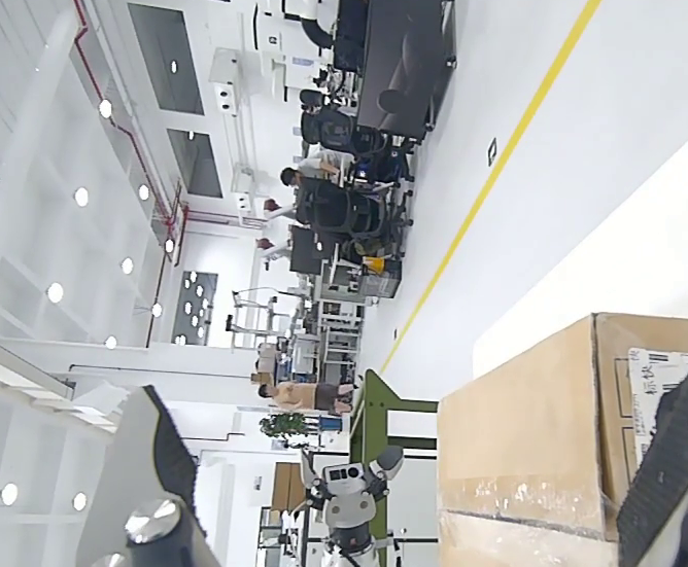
1. how far the spot at pixel (162,108) from the spot at pixel (485,248)
A: 6.10 m
B: 28.68 m
C: 62.18 m
D: 13.23 m
A
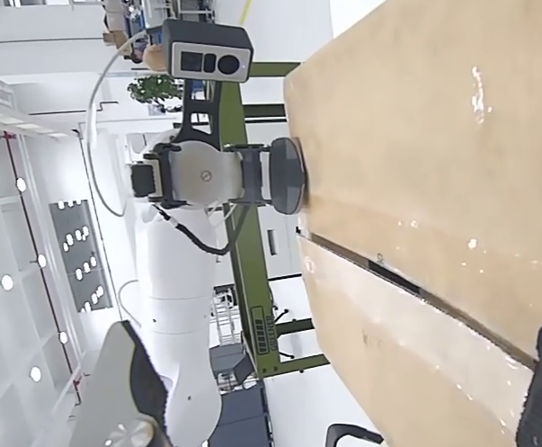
2. how far the spot at pixel (74,340) from the spot at pixel (56,342)
A: 0.26 m
B: 0.17 m
A
